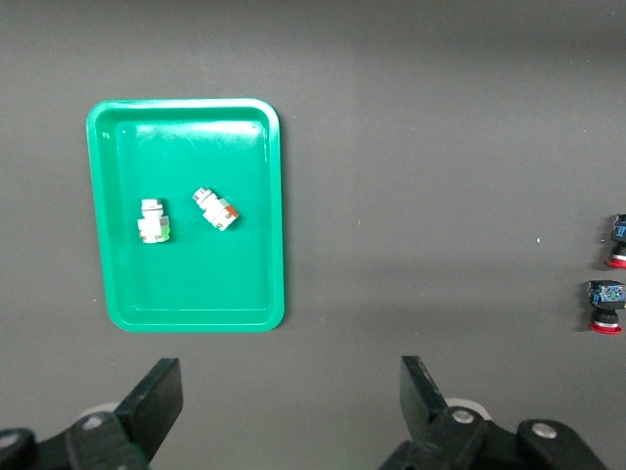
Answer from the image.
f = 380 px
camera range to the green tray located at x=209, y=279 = 57.8cm.
